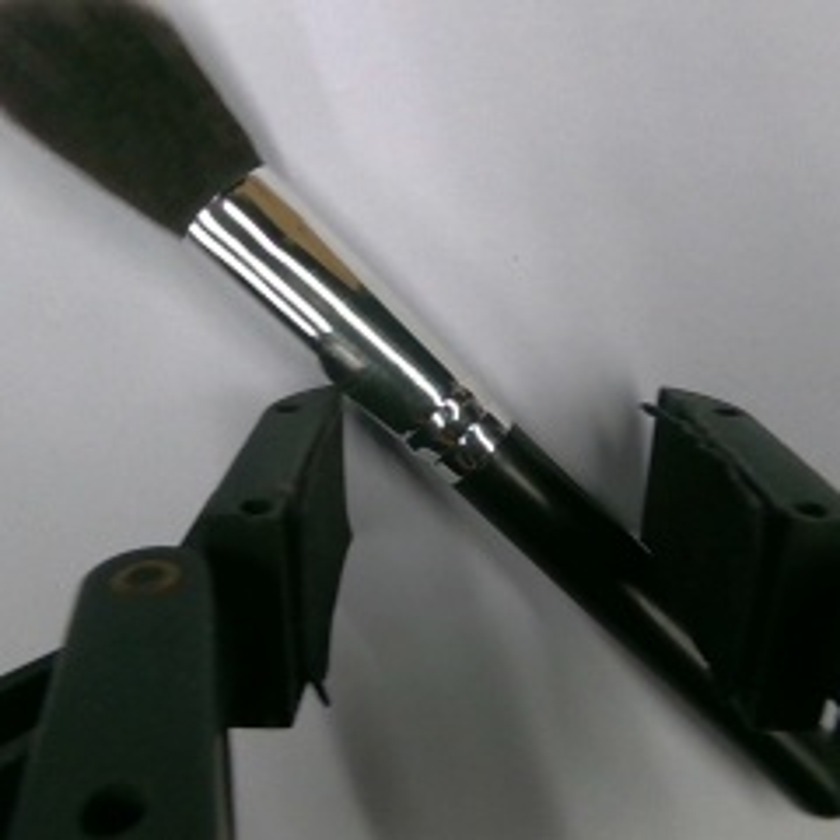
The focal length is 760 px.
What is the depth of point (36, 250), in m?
0.103
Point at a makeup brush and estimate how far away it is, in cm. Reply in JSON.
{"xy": [82, 61], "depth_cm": 9.9}
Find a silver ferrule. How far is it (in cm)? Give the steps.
Position in the image: (257, 236)
Opposite edges: (218, 199), (478, 464)
Span in the image = sqrt((478 - 218)^2 + (464 - 199)^2) = 371 px
True span ≈ 4.8 cm
Depth = focal length * true span / span in the image = 760 * 4.8 / 371 = 9.8 cm
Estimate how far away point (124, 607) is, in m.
0.064
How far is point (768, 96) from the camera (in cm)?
10.5
